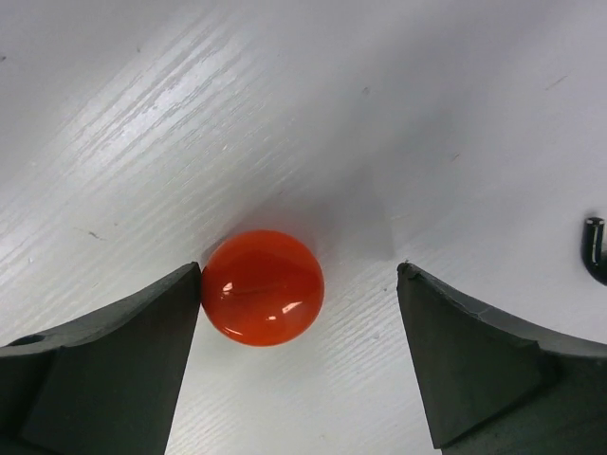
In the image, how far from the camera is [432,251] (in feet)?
0.519

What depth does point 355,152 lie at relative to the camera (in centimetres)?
14.2

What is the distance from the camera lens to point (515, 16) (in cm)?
12.8

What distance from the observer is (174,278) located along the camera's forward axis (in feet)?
0.405

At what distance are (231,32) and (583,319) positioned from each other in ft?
0.651

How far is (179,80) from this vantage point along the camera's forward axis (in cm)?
13.1

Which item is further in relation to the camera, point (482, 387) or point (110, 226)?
point (110, 226)

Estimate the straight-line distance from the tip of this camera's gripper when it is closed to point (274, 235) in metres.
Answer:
0.018

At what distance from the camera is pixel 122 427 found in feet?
0.277

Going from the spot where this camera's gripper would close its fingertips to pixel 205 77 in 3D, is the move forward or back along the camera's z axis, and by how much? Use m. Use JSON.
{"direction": "back", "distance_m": 0.019}

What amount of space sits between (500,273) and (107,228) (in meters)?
0.168

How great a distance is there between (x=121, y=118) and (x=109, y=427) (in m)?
0.103

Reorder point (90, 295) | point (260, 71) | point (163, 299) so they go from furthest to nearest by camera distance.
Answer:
1. point (90, 295)
2. point (260, 71)
3. point (163, 299)

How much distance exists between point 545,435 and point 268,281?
0.094 meters

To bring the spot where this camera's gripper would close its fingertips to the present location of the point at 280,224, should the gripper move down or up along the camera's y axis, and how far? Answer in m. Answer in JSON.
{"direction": "up", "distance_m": 0.019}

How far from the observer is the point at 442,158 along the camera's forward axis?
145 mm

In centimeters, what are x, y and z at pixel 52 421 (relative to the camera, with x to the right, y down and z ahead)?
(-4.3, 3.3, 6.3)

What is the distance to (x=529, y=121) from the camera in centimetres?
14.1

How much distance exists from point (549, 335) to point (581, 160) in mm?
103

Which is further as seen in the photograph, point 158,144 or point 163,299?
point 158,144

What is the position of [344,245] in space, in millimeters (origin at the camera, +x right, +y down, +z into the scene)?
(17, 7, 155)

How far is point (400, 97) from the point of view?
5.36 inches

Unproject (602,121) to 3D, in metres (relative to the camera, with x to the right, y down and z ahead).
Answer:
(0.116, -0.042, 0.142)

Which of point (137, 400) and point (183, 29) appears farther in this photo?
point (183, 29)

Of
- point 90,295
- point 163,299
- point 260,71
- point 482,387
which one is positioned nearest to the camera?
point 482,387

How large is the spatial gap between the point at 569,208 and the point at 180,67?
164 mm

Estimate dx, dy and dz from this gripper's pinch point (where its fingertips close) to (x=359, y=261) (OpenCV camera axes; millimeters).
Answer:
(26, -3, 9)
